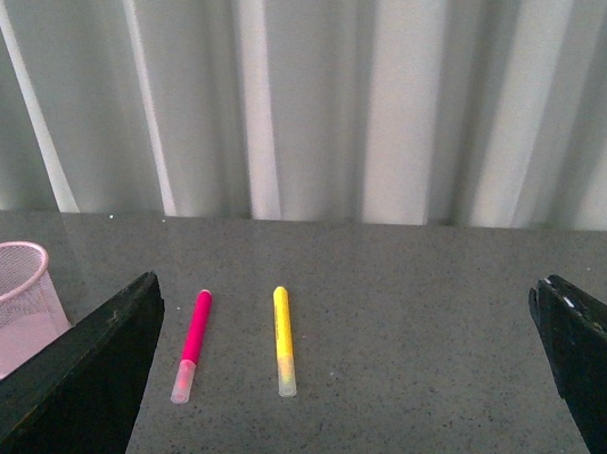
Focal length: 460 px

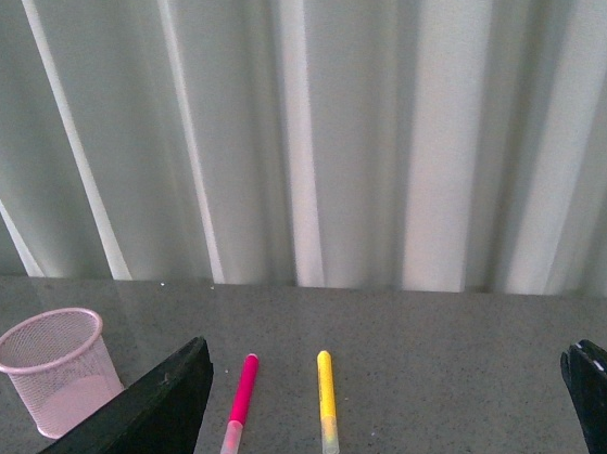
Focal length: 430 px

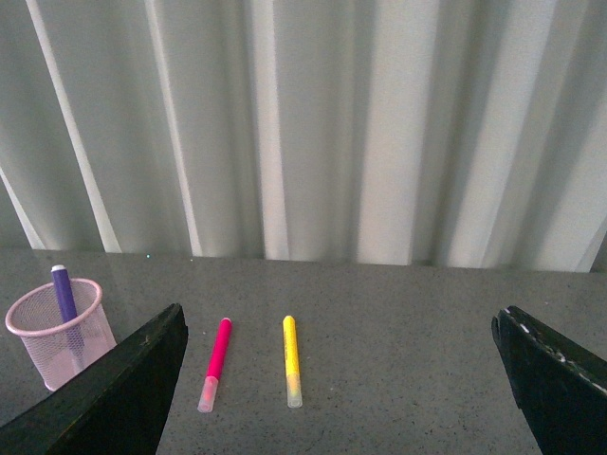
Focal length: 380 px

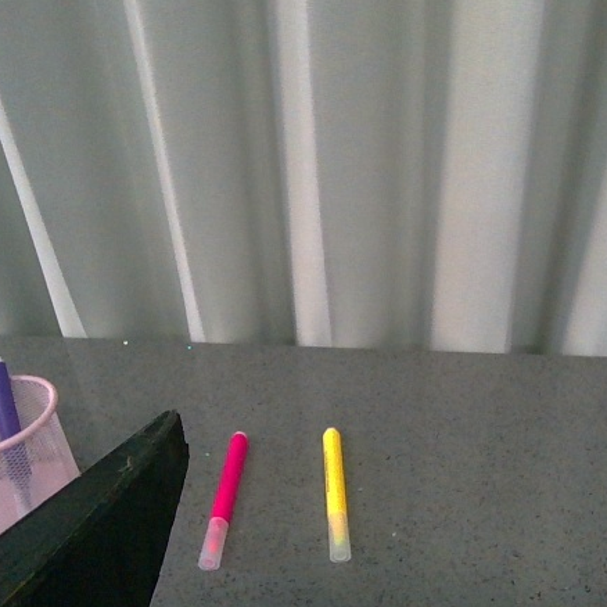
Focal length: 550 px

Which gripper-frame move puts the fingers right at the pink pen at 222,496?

Approximately 119 millimeters left, 287 millimeters down and 232 millimeters forward.

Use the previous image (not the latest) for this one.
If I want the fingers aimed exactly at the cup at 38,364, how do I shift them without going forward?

290 millimeters left and 250 millimeters down should do it.

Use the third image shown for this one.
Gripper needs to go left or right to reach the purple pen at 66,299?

Pretty sure it's left.

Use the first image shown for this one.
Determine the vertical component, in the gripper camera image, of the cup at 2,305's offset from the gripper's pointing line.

The cup at 2,305 is 204 millimeters down.

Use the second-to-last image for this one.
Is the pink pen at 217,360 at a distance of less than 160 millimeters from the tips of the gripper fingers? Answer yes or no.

No.

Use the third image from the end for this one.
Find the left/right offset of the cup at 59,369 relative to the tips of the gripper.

Estimate: 259 millimeters left.

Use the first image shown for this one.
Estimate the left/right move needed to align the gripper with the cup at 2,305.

259 millimeters left to line up with the cup at 2,305.

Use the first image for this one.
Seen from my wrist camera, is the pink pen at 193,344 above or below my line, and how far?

Jog 287 millimeters down.

